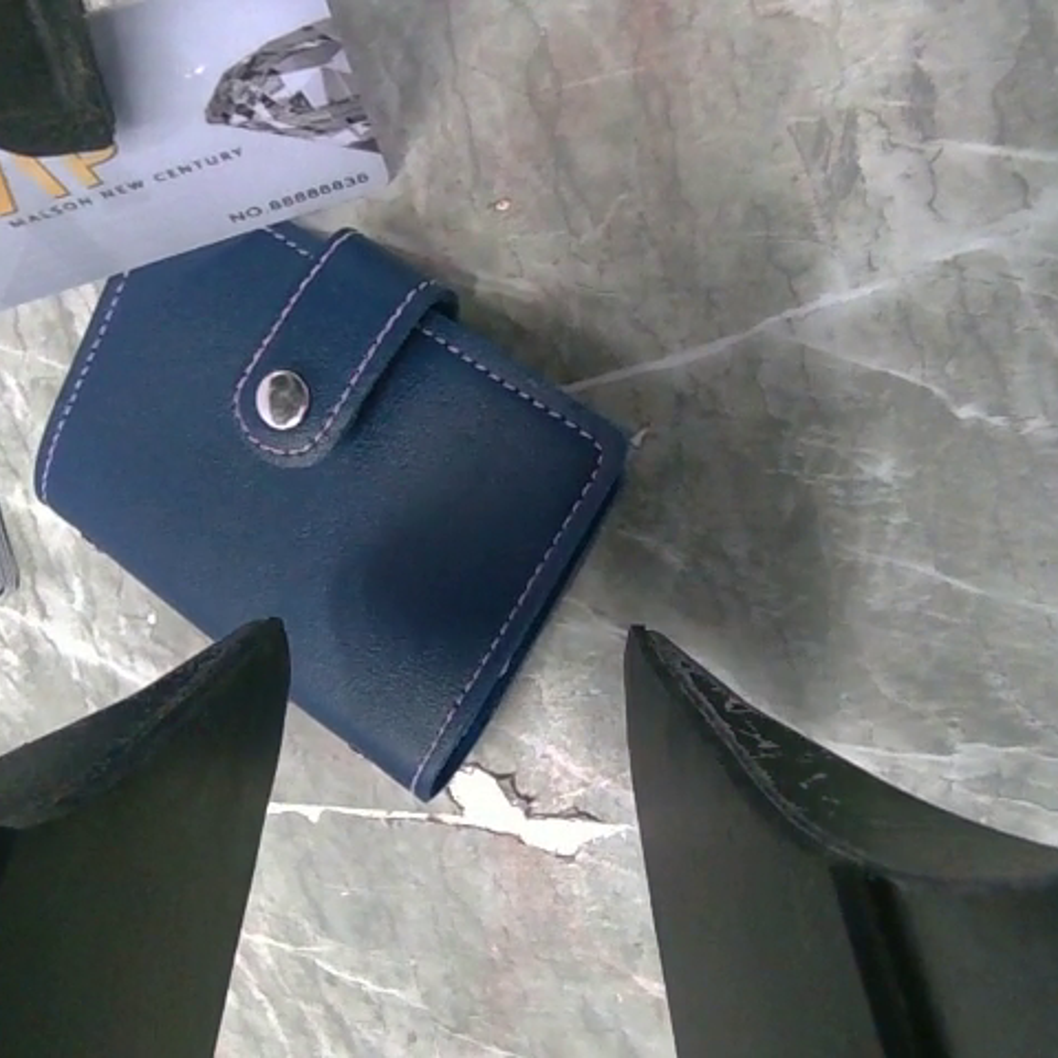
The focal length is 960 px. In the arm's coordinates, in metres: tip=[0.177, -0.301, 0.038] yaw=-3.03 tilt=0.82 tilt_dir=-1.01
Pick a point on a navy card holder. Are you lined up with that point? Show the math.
Navy card holder: pixel (311, 457)
Going straight down, the gripper lands at: (475, 635)
Error right in the picture ~ -0.029 m
Error up in the picture ~ 0.027 m
Picture right, in the arm's axes = (cos(yaw), sin(yaw)) = (cos(-3.03), sin(-3.03)) = (-0.994, -0.111)
Picture up, in the arm's axes = (-sin(yaw), cos(yaw)) = (0.111, -0.994)
Move = error right * picture right + error up * picture up = -0.029 * (-0.994, -0.111) + 0.027 * (0.111, -0.994) = (0.032, -0.024) m
Goal = tip + move = (0.177, -0.301) + (0.032, -0.024) = (0.209, -0.325) m
Distance to move = sqrt(0.032**2 + (-0.024)**2) = 0.040 m
Lined up (within 0.02 m)? 0.040 >= 0.02, so no
